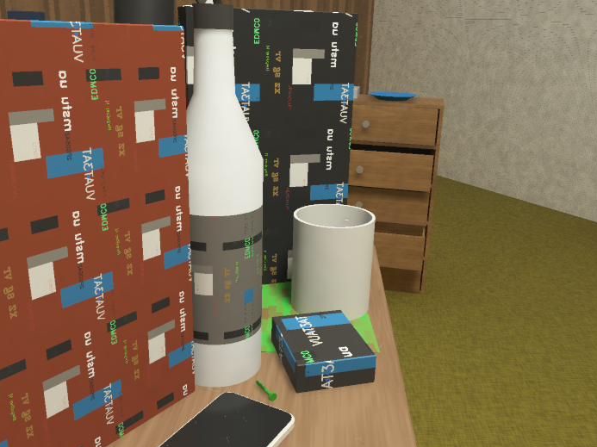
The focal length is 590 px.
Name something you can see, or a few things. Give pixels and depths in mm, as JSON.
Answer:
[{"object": "bottle", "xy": [222, 210], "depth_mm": 444}, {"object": "box", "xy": [322, 350], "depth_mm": 499}, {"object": "mug", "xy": [332, 259], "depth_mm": 586}]

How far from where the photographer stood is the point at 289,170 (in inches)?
25.95

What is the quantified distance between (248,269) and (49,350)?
16.3 centimetres

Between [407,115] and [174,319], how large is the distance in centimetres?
188.8

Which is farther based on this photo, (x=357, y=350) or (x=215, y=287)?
(x=357, y=350)

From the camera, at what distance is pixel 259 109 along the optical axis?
0.63m

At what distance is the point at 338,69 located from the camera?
642mm

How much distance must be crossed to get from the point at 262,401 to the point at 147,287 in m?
0.14

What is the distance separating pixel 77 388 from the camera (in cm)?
38.6

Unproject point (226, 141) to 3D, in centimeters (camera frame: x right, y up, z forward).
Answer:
(-5.4, 6.1, 43.8)

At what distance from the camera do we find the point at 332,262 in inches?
23.11

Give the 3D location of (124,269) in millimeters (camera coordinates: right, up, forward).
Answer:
(-118, -31, 397)

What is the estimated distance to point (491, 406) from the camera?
168.9 centimetres

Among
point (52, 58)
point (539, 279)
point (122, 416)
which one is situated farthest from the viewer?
point (539, 279)

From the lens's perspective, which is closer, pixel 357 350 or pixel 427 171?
pixel 357 350

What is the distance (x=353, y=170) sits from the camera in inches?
86.31

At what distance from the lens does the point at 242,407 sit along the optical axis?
0.45m

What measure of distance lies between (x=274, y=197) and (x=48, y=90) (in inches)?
14.01
